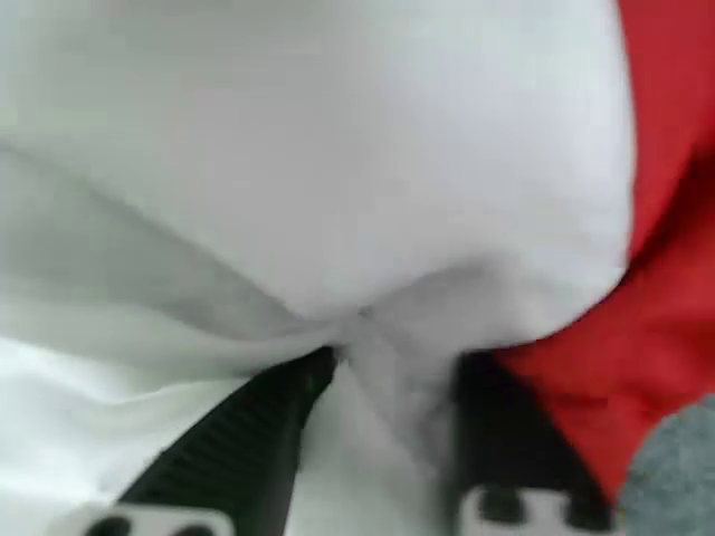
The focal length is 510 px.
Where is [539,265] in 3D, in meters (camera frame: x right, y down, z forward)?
(0.053, 0.001, 0.141)

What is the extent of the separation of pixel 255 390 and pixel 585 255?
0.103 metres

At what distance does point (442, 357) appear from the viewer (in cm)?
16.6

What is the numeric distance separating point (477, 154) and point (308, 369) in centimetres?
8.7

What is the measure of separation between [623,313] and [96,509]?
0.145 metres

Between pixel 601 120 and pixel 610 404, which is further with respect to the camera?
pixel 610 404

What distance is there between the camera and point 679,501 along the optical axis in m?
0.166

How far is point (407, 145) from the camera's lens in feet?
0.400

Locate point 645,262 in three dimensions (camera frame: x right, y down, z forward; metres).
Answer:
(0.083, 0.000, 0.144)

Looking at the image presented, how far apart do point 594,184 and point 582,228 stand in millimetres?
13

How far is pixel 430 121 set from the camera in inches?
4.68

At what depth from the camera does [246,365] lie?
17.2cm

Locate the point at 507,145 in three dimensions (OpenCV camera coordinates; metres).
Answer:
(0.038, -0.028, 0.122)

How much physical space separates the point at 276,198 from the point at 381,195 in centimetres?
2.7

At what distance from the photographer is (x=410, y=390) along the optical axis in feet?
0.561

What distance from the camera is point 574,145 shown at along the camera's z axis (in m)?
0.120

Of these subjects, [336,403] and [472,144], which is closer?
[472,144]

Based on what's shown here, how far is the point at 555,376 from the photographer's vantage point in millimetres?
164

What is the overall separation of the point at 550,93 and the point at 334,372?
0.352ft

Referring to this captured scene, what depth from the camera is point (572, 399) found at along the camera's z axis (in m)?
0.168
